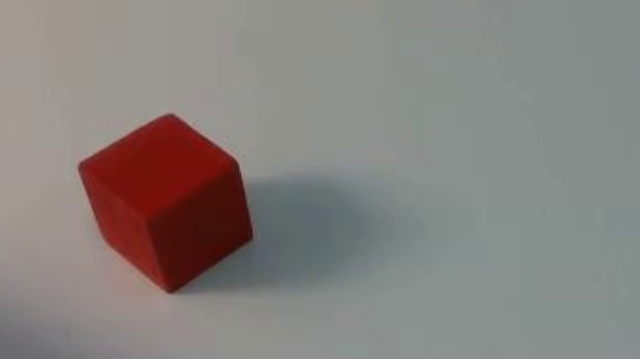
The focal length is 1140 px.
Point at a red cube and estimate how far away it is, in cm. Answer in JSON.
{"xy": [163, 187], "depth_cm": 48.0}
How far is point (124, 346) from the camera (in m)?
0.489
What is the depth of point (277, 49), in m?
0.624
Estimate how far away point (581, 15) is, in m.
0.643
